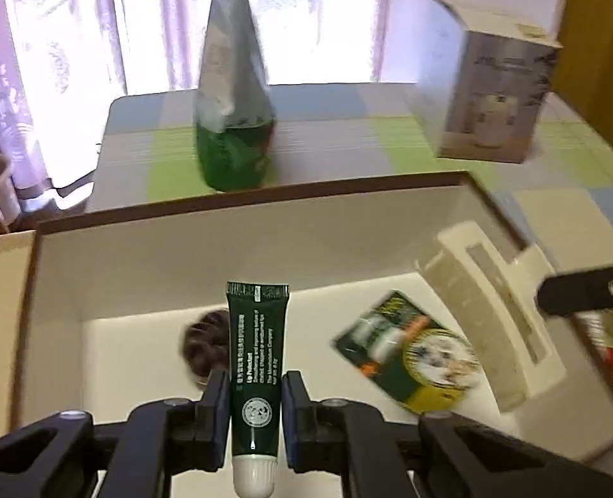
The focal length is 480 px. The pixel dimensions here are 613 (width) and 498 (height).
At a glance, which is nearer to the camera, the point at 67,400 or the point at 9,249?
the point at 67,400

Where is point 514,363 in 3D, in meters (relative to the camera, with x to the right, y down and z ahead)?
(0.093, 0.049, 0.192)

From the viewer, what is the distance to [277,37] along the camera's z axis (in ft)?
4.839

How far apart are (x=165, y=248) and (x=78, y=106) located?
135.3 centimetres

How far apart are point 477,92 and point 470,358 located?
12.82 inches

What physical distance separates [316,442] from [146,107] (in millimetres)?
636

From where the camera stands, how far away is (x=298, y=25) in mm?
1455

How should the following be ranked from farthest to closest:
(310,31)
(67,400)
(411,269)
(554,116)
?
(310,31) > (554,116) > (411,269) > (67,400)

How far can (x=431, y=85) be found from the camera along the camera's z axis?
0.597 meters

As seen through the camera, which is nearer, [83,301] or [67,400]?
[67,400]

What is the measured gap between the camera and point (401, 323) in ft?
1.324

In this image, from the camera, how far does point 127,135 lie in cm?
58.2

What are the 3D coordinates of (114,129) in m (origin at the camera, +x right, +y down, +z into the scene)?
(-0.255, -0.164, 0.590)

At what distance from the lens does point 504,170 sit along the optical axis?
596 millimetres

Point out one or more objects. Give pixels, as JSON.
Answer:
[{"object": "open brown box", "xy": [508, 216]}]

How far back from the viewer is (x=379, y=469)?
0.073 meters

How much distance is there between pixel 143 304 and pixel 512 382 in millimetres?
295

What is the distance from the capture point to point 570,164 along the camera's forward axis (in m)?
0.628
